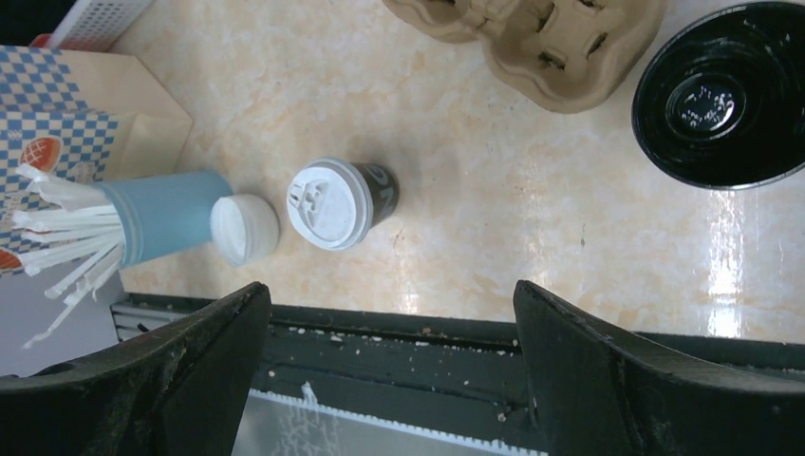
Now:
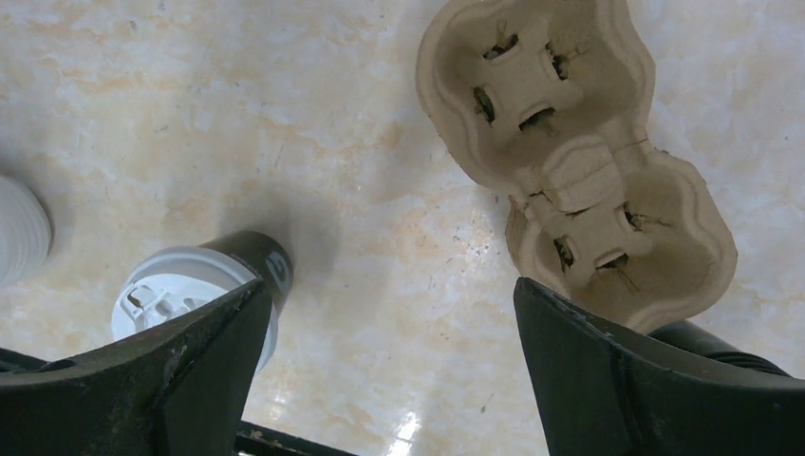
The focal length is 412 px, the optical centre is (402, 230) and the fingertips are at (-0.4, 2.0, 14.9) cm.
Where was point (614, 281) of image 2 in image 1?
[597, 55]
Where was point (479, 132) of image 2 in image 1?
[429, 8]
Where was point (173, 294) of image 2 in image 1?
[308, 184]
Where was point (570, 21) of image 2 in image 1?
out of view
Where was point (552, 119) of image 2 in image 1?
out of view
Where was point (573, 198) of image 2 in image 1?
[497, 5]
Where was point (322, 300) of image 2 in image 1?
[423, 197]
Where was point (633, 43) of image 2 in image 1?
out of view
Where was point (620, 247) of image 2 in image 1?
[596, 30]
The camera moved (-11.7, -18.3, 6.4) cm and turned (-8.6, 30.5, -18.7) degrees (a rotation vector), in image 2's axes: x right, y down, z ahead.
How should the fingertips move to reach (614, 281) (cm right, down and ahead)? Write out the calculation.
In image 1: (597, 55)
Lens distortion: small
Corrected for the turn = (597, 55) rotated by (8.6, -30.5, 18.7) degrees = (424, 40)
Parallax in y = 40 − 281 = -241 px
Pixels from centre = 40 − 230 = -190 px
Depth = (focal length × move down − pixels from centre × move ahead) / parallax = (412 × (-18.3) − (-190) × 6.4) / (-241) = (-7539.6 − (-1216)) / (-241) = -6323.6 / (-241) = 26.2 cm
Right of the camera = (x − centre x) × depth / focal length = (614 − 402) × 26.2 / 412 = 13.5 cm
Down from the camera = (y − centre y) × depth / focal length = (281 − 230) × 26.2 / 412 = 3.2 cm
From the fingertips = (right, down, depth) − fingertips = (13.5, 3.2, 26.2) − (-0.4, 2.0, 14.9) = (13.9, 1.2, 11.3) cm
Would the fingertips close on that exact spot? no
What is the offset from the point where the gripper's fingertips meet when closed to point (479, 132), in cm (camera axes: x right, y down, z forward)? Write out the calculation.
In image 1: (429, 8)
Lens distortion: small
Corrected for the turn = (429, 8) rotated by (8.6, -30.5, 18.7) degrees = (289, -113)
Parallax in y = -113 − 132 = -245 px
Pixels from centre = -113 − 230 = -343 px
Depth = (focal length × move down − pixels from centre × move ahead) / parallax = (412 × (-18.3) − (-343) × 6.4) / (-245) = (-7539.6 − (-2195.2)) / (-245) = -5344.4 / (-245) = 21.8 cm
Right of the camera = (x − centre x) × depth / focal length = (479 − 402) × 21.8 / 412 = 4.1 cm
Down from the camera = (y − centre y) × depth / focal length = (132 − 230) × 21.8 / 412 = -5.2 cm
From the fingertips = (right, down, depth) − fingertips = (4.1, -5.2, 21.8) − (-0.4, 2.0, 14.9) = (4.5, -7.2, 6.9) cm
Would the fingertips close on that exact spot? no
